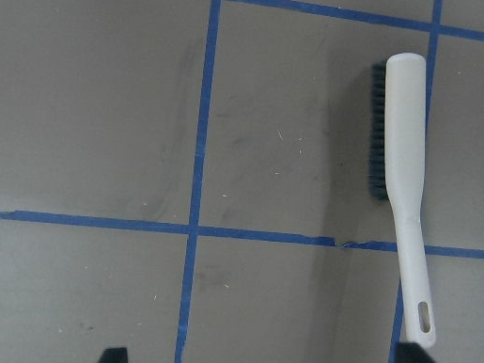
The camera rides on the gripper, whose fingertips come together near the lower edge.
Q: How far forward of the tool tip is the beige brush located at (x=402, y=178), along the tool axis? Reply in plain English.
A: Looking down the gripper's axis, the fingertips are behind the beige brush located at (x=402, y=178) by 26.1 centimeters.
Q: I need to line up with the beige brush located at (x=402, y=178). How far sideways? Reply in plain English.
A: The off-center distance of the beige brush located at (x=402, y=178) from the gripper centerline is 15.4 centimeters to the right.
